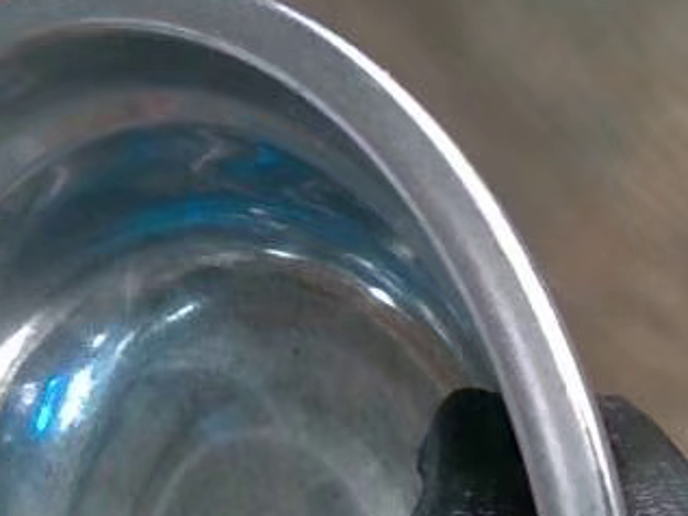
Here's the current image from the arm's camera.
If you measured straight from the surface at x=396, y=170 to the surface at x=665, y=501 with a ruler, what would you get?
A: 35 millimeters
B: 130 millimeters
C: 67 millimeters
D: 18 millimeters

A

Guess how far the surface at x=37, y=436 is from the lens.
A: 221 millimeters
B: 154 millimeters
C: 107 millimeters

B

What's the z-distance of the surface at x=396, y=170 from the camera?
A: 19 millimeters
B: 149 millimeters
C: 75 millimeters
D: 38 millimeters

C

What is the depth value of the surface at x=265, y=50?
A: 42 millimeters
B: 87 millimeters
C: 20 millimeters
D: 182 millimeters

B

